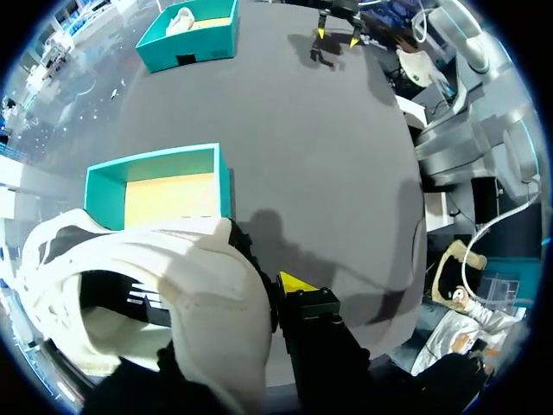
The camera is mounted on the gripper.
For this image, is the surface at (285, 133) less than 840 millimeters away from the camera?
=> yep
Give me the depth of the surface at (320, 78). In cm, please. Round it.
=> 46 centimeters or so.
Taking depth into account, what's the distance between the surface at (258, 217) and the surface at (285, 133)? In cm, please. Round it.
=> About 21 centimeters.
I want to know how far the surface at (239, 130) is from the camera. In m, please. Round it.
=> It's roughly 0.41 meters from the lens.
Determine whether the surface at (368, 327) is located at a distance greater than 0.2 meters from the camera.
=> yep
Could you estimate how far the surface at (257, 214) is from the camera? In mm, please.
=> It's about 397 millimeters away.
